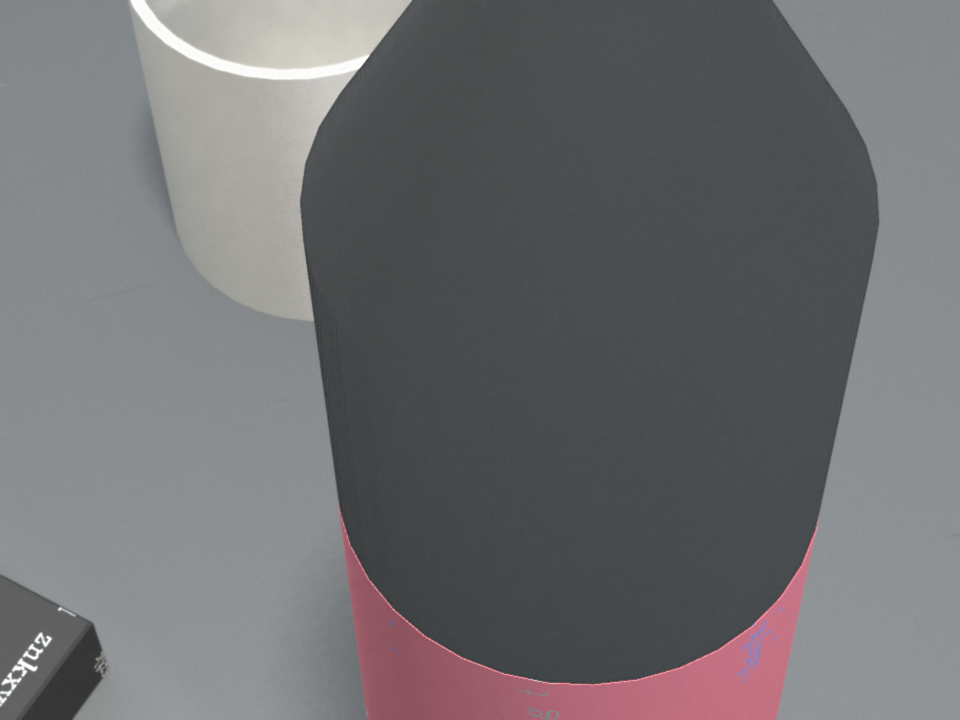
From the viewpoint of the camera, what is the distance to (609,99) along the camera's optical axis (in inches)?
11.11

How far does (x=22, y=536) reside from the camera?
56.7 cm

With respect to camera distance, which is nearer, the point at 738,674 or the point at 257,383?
the point at 738,674

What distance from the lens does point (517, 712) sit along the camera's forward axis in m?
0.380

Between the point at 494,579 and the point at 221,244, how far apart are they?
0.266 metres

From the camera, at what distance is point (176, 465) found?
1.899 feet

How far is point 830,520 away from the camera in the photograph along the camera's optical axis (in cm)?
56.5

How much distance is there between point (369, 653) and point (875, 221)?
141 mm

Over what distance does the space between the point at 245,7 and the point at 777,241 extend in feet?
1.131

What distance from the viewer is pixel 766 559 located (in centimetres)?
35.6

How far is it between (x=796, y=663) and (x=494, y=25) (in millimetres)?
295

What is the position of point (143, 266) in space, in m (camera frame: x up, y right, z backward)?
(0.027, -0.096, -0.618)

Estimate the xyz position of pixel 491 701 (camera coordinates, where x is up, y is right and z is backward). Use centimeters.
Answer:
(-6.0, 0.2, -38.0)

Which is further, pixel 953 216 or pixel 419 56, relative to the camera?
pixel 953 216

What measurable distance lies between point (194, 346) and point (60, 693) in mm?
117

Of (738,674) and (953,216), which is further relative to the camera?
(953,216)

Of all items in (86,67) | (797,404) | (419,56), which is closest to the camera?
(419,56)

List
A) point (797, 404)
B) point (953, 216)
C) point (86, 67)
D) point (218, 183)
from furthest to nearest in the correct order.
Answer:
point (86, 67) → point (953, 216) → point (218, 183) → point (797, 404)

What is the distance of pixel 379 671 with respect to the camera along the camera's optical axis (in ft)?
1.341

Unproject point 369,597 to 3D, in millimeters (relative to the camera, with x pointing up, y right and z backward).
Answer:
(-42, -20, -386)

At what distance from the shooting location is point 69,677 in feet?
1.718

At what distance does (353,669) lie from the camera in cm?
54.3

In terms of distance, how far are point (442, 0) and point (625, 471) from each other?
0.073m
